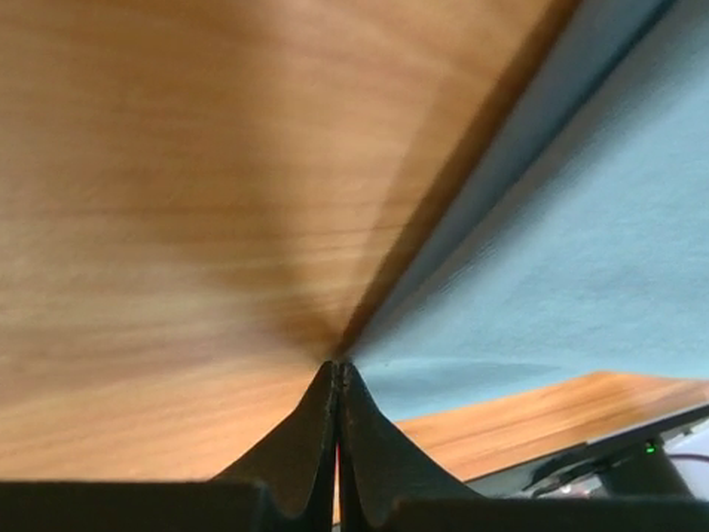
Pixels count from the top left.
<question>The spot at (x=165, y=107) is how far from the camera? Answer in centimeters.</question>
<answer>7.2 centimeters</answer>
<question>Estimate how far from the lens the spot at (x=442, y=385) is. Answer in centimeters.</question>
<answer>18.1 centimeters</answer>
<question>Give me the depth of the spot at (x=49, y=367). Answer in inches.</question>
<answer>4.3 inches</answer>
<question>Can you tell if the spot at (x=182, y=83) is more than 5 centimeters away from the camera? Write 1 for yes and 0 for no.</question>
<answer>1</answer>
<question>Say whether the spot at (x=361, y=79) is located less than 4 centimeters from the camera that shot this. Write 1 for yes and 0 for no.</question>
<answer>0</answer>
